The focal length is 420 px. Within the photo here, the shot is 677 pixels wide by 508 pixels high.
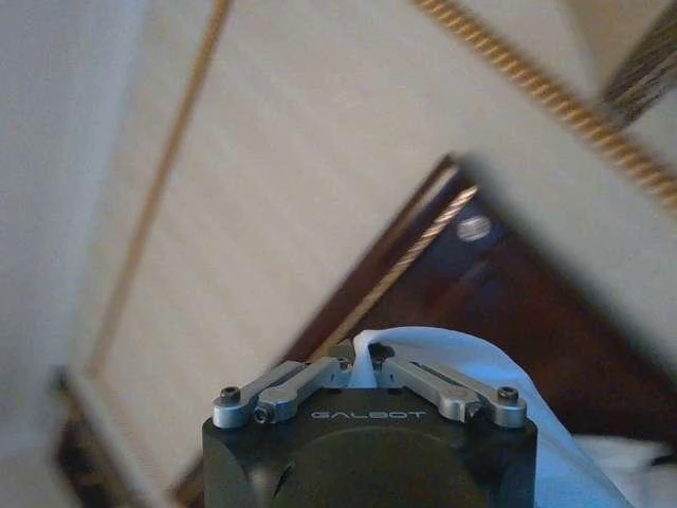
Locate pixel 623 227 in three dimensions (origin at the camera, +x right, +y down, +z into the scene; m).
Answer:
(0.610, -0.063, 0.861)

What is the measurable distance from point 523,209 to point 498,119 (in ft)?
0.703

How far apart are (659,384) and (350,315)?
2.299ft

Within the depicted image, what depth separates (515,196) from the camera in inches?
37.79

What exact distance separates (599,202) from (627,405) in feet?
1.385

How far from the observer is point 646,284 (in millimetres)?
858

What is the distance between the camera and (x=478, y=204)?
92.0cm

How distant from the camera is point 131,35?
1.654m

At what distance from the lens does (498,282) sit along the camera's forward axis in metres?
0.934

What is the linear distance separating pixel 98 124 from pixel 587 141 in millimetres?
1943

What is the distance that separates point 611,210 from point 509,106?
31.4cm

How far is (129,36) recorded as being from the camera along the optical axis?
65.16 inches

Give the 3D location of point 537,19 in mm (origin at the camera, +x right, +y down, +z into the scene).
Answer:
(435, -505, 871)

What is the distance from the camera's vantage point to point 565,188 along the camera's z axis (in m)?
0.905

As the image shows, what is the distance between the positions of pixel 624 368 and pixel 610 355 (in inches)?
1.37

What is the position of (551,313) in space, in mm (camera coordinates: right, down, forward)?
(474, 123, 892)

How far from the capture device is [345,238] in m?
1.242

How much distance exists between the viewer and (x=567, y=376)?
0.895 metres
